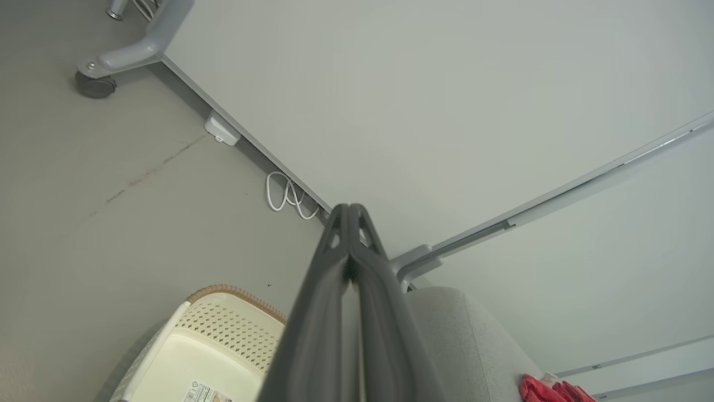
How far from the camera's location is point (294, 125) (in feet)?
2.384

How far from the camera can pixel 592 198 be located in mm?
762

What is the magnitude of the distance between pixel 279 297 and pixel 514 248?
0.753 m

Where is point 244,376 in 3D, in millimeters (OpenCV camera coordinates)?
(-203, 334, 484)

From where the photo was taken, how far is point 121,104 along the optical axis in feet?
1.907

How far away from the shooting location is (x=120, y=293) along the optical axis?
0.417 meters

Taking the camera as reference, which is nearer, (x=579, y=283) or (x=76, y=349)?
(x=76, y=349)

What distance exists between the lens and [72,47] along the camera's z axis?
0.551 meters

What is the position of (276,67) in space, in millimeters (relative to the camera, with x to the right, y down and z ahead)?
(-189, -294, 644)

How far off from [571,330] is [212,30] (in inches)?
64.46

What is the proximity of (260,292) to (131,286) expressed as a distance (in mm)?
246

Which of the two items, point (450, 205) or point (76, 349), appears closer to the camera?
point (76, 349)

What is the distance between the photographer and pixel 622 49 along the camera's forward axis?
21.70 inches

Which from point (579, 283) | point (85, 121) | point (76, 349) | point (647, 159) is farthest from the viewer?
point (579, 283)

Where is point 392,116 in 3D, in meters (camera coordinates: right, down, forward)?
(0.092, -0.189, 0.689)

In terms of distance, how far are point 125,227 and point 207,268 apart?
6.38 inches

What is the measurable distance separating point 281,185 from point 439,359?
2.070ft

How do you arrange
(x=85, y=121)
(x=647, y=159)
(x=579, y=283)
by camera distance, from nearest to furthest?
(x=85, y=121) → (x=647, y=159) → (x=579, y=283)

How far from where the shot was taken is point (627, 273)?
899 millimetres

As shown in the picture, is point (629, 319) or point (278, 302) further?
point (629, 319)

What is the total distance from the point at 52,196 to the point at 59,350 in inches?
9.21

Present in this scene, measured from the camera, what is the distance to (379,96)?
26.07 inches

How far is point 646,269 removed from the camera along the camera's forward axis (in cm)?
88.0
